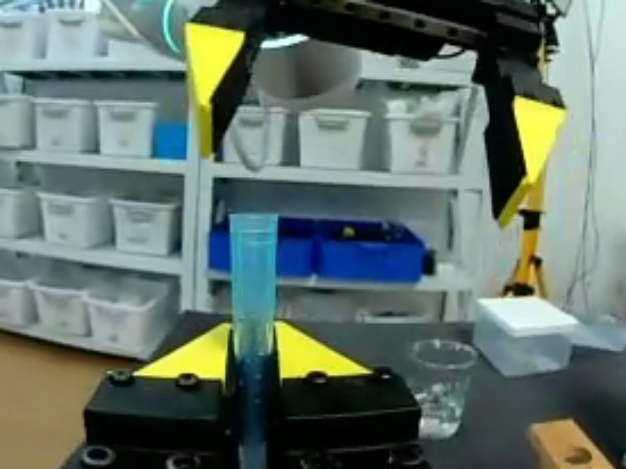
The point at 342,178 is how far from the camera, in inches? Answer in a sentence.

In this image, the depth of the point at 342,178 is roughly 73 in.

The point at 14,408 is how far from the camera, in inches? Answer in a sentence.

In this image, the depth of the point at 14,408 is roughly 59 in.

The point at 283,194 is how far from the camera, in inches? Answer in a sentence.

In this image, the depth of the point at 283,194 is roughly 95 in.

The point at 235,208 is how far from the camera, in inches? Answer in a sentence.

In this image, the depth of the point at 235,208 is roughly 95 in.

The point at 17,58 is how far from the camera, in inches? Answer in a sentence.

In this image, the depth of the point at 17,58 is roughly 71 in.

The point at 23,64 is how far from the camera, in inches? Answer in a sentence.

In this image, the depth of the point at 23,64 is roughly 71 in.

